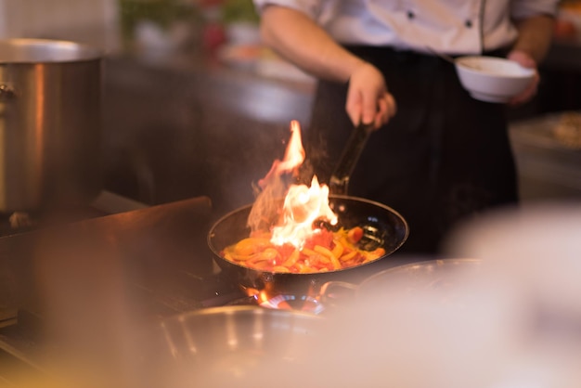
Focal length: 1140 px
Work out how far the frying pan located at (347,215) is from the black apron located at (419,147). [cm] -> about 49 centimeters
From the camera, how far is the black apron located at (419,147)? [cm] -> about 213 centimeters
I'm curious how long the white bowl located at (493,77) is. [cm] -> about 12 centimeters
